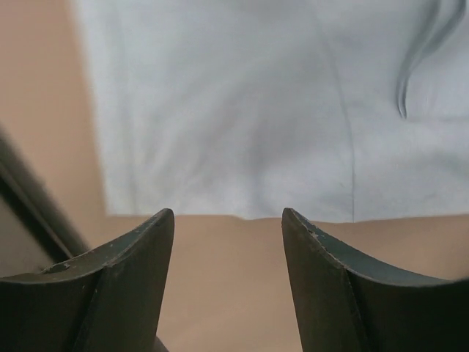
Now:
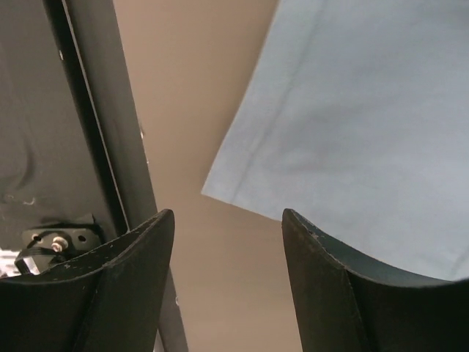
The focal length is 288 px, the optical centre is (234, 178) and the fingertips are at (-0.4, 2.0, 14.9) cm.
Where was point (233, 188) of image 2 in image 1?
[130, 200]
